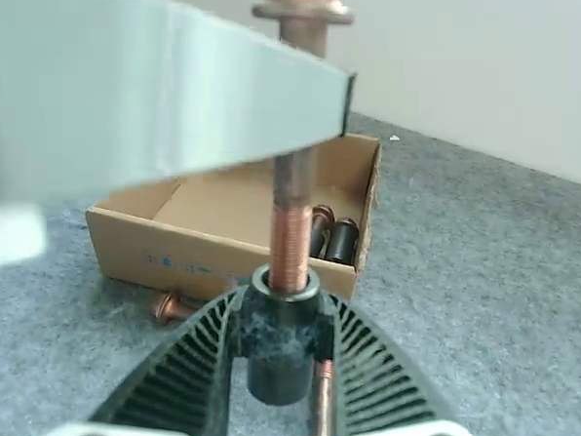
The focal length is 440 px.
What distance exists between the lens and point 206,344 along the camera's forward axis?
100 millimetres

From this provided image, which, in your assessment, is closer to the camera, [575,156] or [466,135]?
[575,156]

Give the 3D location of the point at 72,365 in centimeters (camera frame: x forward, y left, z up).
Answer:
(23.3, 11.3, -7.6)

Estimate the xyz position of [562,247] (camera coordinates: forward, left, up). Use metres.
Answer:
(0.331, -0.209, -0.022)

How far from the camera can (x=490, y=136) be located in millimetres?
435

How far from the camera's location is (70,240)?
1.006 feet

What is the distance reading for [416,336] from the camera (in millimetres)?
258

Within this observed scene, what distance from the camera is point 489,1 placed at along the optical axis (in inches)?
14.90

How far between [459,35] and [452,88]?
0.161 ft

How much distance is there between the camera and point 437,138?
46.0cm

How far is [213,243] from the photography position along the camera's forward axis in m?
0.234

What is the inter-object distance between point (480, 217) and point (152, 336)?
0.265 metres

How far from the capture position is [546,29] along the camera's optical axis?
0.366 m

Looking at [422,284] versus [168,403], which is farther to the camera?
[422,284]

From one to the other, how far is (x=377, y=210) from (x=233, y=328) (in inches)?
10.34

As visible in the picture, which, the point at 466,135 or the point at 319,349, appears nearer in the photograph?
the point at 319,349

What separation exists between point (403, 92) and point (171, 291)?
1.071 feet

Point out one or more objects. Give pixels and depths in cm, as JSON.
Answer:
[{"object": "sleeve", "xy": [278, 350], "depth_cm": 10.8}]
